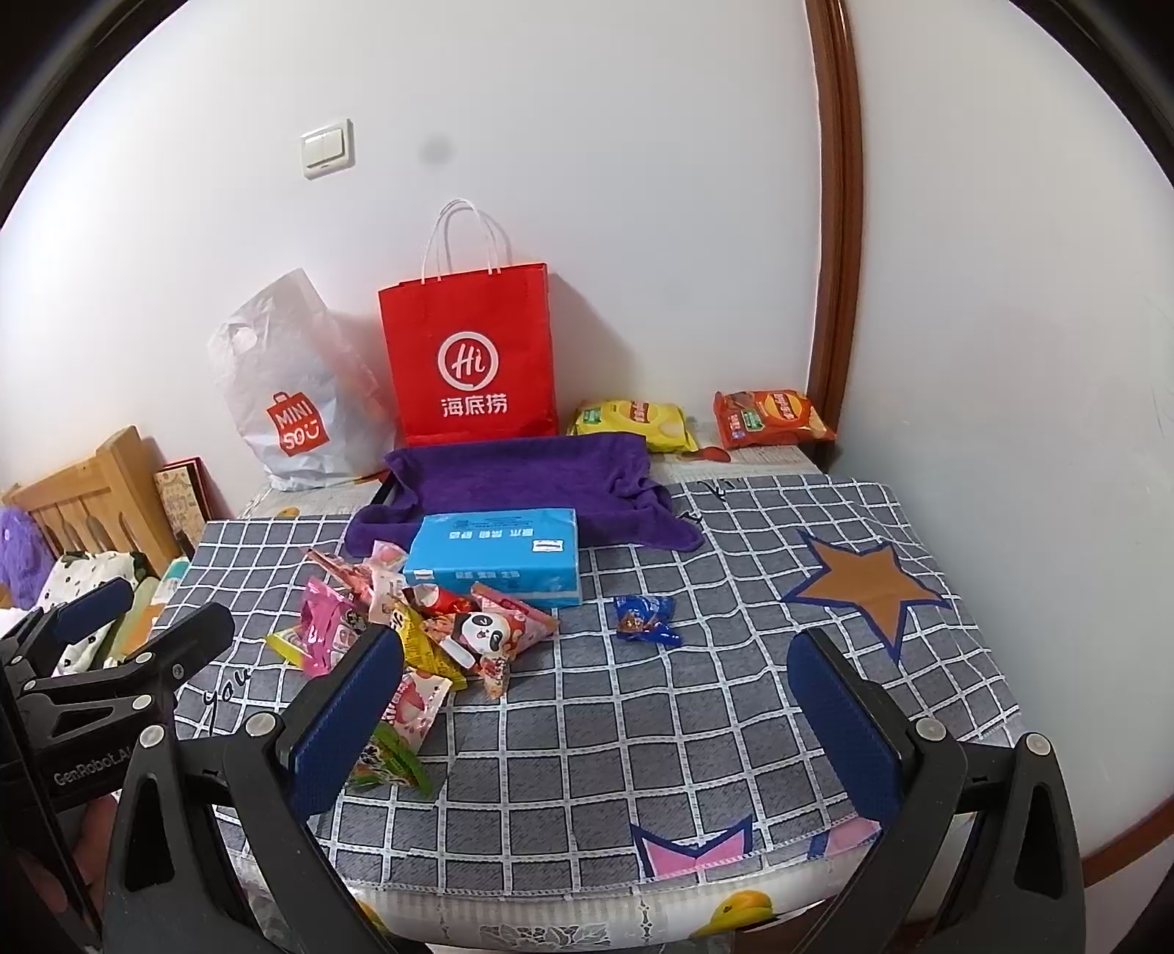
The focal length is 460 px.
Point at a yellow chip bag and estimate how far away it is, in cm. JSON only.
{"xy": [635, 423], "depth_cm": 66.7}
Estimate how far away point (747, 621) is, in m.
0.374
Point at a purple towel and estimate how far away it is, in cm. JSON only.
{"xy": [528, 478], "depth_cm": 59.9}
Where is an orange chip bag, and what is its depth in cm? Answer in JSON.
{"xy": [770, 419], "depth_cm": 68.3}
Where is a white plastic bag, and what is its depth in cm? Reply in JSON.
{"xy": [293, 390], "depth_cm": 51.3}
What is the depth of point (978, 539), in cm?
40.8
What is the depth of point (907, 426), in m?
0.542
